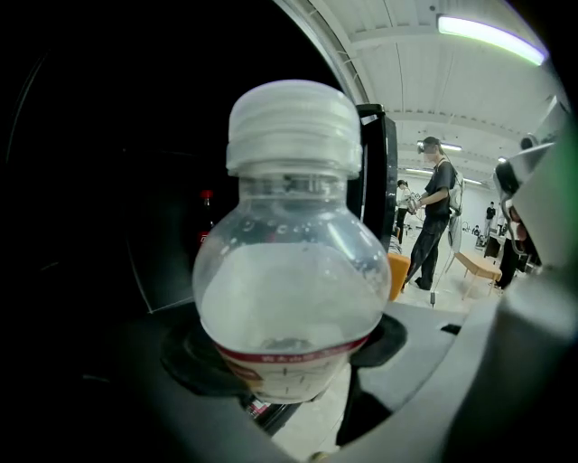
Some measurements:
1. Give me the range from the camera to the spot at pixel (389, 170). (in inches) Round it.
Its depth is about 7 inches.
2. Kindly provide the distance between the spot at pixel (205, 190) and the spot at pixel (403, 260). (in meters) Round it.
Just about 1.24 meters.
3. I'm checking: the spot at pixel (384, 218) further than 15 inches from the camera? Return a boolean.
False
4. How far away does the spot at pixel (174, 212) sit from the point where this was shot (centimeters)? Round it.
It's 24 centimeters away.
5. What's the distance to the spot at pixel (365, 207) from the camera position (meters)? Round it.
Looks like 0.21 meters.
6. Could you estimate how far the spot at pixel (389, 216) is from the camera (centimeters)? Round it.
20 centimeters from the camera.
